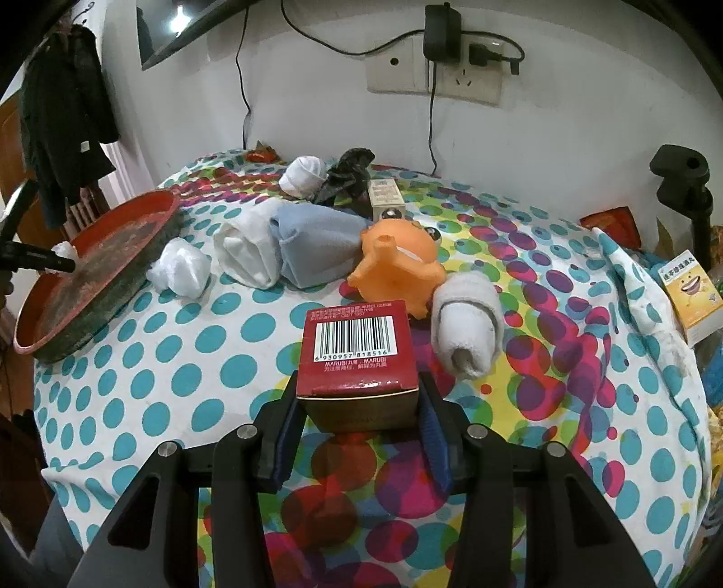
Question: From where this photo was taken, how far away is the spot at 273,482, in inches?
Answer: I'd estimate 2.4 in.

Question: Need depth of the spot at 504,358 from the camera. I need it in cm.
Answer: Estimated at 14.7 cm.

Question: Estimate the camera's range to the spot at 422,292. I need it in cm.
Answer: Somewhere near 14.8 cm.

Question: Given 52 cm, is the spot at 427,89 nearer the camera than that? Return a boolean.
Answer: True

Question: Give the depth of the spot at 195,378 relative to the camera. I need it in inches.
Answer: Roughly 5.8 in.

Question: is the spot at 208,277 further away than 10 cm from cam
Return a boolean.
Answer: True

